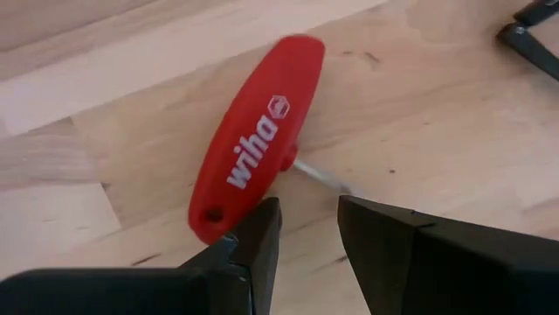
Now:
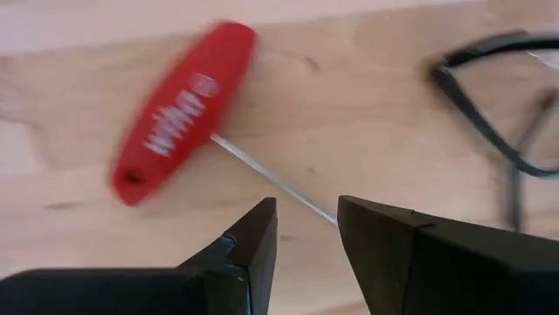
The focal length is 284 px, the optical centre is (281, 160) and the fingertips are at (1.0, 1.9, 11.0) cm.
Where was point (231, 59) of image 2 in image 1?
[300, 72]
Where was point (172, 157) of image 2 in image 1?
[248, 186]
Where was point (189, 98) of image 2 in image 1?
[262, 122]
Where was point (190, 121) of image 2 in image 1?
[264, 146]
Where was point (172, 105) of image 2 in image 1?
[245, 134]
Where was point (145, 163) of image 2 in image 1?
[223, 198]
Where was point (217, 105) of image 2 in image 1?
[290, 124]
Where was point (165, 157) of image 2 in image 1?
[241, 188]
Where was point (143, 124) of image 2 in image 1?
[216, 159]
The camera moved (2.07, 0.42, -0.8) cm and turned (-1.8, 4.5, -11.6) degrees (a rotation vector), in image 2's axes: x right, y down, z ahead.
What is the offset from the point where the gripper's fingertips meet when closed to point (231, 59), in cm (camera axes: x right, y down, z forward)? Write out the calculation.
Same point in image 1: (300, 72)
Lens distortion: small
With the camera's turn undone = (300, 72) rotated by (1.8, -4.5, 11.6) degrees = (296, 66)
Disparity in x = 296 - 231 = 65 px
Pixels from centre = 296 - 281 = 15 px
Depth = (focal length * move right - pixels from centre * move ahead) / disparity = (284 * 2.07 - 15 * (-0.8)) / 65 = (587.88 - (-12)) / 65 = 599.88 / 65 = 9.2 cm
Right of the camera = (x - centre x) * depth / focal length = (231 - 281) * 9.2 / 284 = -1.6 cm
Down from the camera = (y - centre y) * depth / focal length = (59 - 160) * 9.2 / 284 = -3.3 cm
From the fingertips = (right, down, depth) - fingertips = (-1.6, -3.3, 9.2) - (1.0, 1.9, 11.0) = (-2.6, -5.2, -1.8) cm
Between the fingers? no
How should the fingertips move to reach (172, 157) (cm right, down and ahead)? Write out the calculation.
Same point in image 1: (248, 186)
Lens distortion: small
With the camera's turn undone = (248, 186) rotated by (1.8, -4.5, 11.6) degrees = (222, 168)
Disparity in x = 222 - 172 = 50 px
Pixels from centre = 222 - 281 = -59 px
Depth = (focal length * move right - pixels from centre * move ahead) / disparity = (284 * 2.07 - (-59) * (-0.8)) / 50 = (587.88 - 47.2) / 50 = 540.68 / 50 = 10.8 cm
Right of the camera = (x - centre x) * depth / focal length = (172 - 281) * 10.8 / 284 = -4.1 cm
Down from the camera = (y - centre y) * depth / focal length = (157 - 160) * 10.8 / 284 = -0.1 cm
From the fingertips = (right, down, depth) - fingertips = (-4.1, -0.1, 10.8) - (1.0, 1.9, 11.0) = (-5.1, -2.0, -0.2) cm
Between the fingers? no
